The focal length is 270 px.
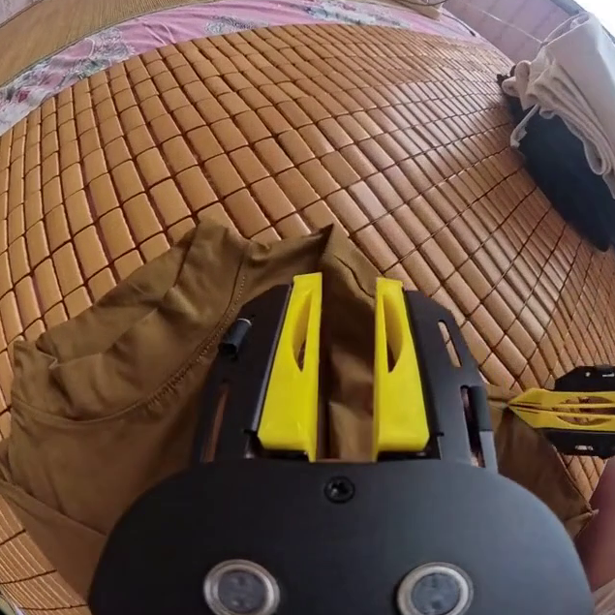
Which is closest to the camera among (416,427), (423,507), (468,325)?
(423,507)

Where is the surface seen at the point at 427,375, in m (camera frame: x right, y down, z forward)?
(0.035, 0.021, 0.075)

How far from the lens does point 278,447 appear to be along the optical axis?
66 millimetres

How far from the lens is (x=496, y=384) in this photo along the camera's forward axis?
19.8cm

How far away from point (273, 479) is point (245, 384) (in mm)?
31

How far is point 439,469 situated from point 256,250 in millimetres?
157

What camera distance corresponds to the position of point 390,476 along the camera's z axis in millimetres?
50

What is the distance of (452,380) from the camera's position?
72 millimetres

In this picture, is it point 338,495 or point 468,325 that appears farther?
point 468,325

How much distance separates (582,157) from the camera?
0.697 feet

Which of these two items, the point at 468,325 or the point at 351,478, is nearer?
the point at 351,478

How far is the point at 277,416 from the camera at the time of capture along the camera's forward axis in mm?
71

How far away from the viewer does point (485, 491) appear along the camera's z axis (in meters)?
0.04

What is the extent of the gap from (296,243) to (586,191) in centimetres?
43.2

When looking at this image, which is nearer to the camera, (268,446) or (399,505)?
(399,505)

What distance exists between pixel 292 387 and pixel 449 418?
0.145 feet

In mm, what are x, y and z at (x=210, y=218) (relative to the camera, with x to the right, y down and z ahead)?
(-69, -60, 179)

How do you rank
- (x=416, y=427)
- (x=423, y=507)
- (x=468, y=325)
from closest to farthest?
(x=423, y=507), (x=416, y=427), (x=468, y=325)

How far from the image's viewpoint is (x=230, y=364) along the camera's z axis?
0.08m

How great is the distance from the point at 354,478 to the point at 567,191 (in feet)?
1.55

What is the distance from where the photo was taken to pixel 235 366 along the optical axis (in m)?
0.08

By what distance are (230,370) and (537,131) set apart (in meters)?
0.48

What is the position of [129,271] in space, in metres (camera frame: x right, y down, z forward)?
(-0.120, -0.020, 0.162)
